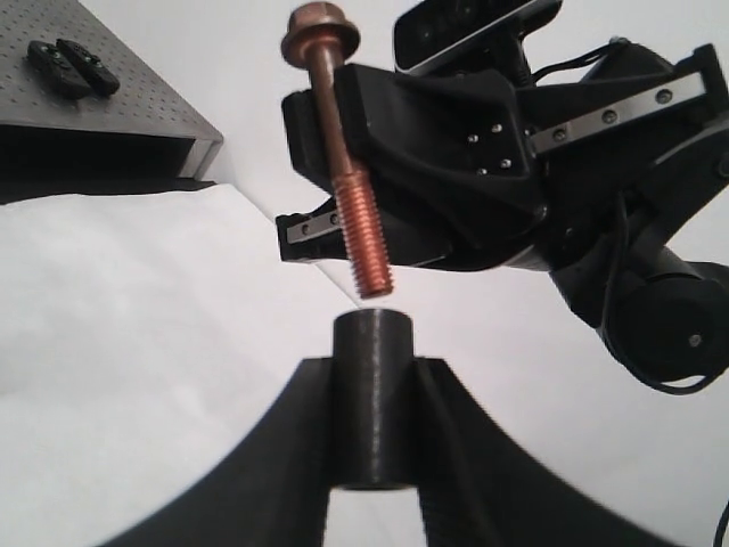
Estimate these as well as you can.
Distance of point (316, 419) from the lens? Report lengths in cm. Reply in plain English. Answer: The z-distance from the camera to point (316, 419) is 9.1 cm.
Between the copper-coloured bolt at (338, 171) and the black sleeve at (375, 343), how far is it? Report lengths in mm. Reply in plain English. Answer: The 3D distance between the black sleeve at (375, 343) and the copper-coloured bolt at (338, 171) comes to 41 mm.
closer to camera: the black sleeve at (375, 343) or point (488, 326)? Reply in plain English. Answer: Of the black sleeve at (375, 343) and point (488, 326), nearest the camera position is the black sleeve at (375, 343).
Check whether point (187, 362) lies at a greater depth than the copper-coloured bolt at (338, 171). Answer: yes
